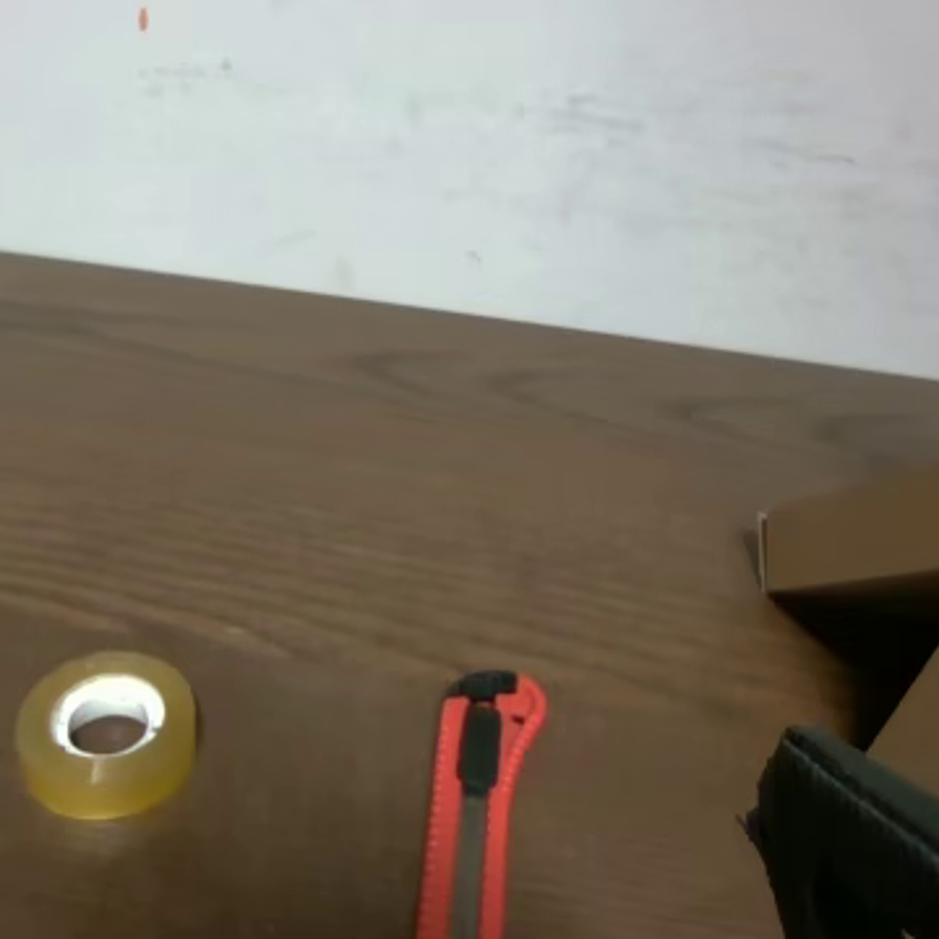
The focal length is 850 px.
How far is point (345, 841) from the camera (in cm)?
26.7
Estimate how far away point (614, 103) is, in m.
0.52
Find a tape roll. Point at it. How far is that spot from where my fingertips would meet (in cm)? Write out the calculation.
Where the fingertips would meet: at (355, 771), depth ≈ 9.5 cm
Tape roll: at (110, 682), depth ≈ 28.9 cm
Forward = object depth − fingertip depth = 28.9 − 9.5 = 19.4 cm
Right of the fingertips ≈ -8.6 cm
Down from the fingertips ≈ 3.8 cm
Straight-line distance = √(forward² + right² + down²) = √(19.4² + (-8.6)² + 3.8²) = 21.6 cm
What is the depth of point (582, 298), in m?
0.59
